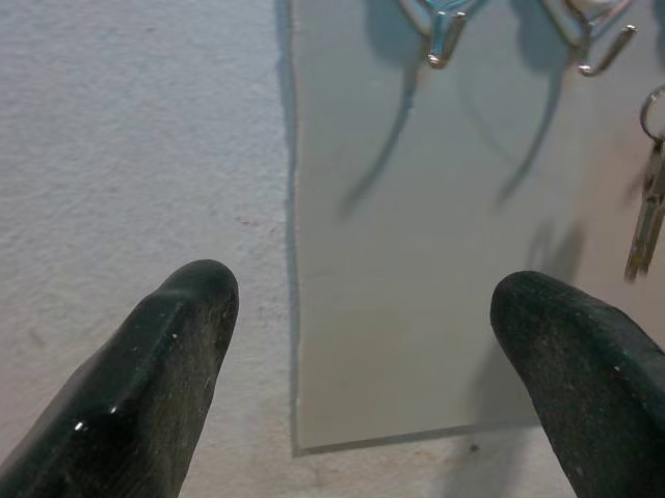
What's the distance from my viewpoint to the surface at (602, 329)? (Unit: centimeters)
6.9 centimeters
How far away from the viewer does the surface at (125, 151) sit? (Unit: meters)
0.158 meters
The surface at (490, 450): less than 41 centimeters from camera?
yes
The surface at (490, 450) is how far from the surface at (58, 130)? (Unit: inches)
10.5 inches
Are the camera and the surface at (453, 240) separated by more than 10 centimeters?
yes
